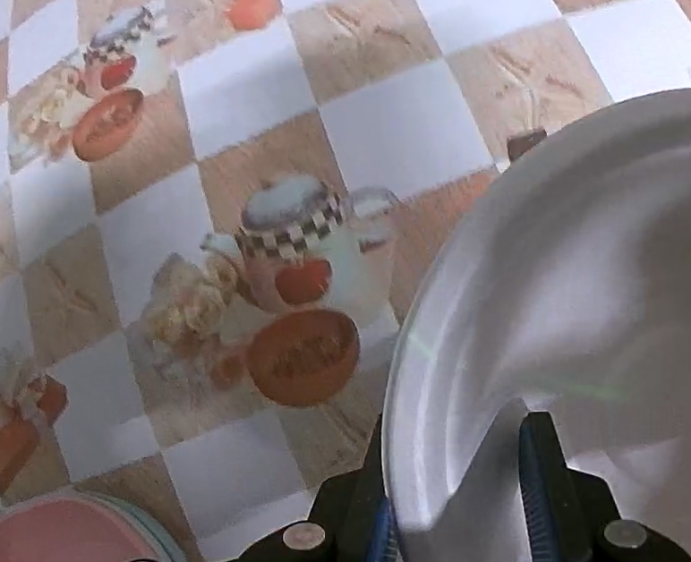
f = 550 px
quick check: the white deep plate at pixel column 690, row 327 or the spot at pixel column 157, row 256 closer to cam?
Checking the white deep plate at pixel column 690, row 327 against the spot at pixel column 157, row 256, the one with less depth is the white deep plate at pixel column 690, row 327.

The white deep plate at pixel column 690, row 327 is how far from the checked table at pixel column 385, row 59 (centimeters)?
The checked table at pixel column 385, row 59 and the white deep plate at pixel column 690, row 327 sit about 19.0 cm from each other.

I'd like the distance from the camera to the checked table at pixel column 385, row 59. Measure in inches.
The checked table at pixel column 385, row 59 is at a depth of 9.9 in.

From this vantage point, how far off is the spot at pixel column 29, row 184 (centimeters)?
The camera is separated from the spot at pixel column 29, row 184 by 29.2 cm.

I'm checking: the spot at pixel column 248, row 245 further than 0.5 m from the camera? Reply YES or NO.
NO.

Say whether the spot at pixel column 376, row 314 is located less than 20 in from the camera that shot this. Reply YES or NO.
YES.

